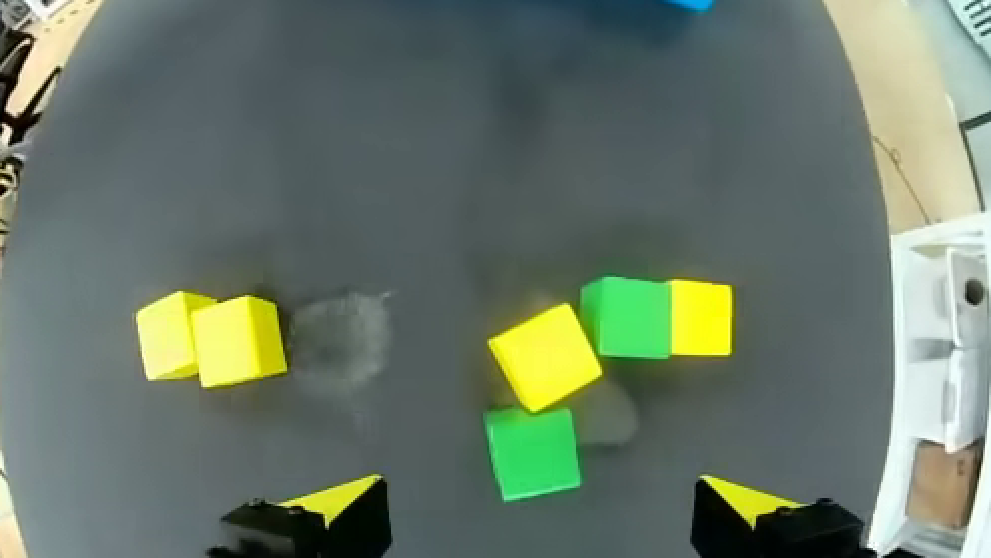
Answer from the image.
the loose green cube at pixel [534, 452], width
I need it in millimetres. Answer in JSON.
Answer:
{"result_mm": 30}
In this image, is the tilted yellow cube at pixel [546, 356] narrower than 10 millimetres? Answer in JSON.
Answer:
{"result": false}
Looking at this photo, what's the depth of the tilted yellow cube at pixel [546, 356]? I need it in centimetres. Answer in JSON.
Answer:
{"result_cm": 14.7}
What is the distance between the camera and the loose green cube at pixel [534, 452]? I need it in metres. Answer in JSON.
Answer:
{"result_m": 0.145}
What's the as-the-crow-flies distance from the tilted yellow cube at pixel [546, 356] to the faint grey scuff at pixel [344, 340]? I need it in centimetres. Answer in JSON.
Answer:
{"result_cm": 8.5}
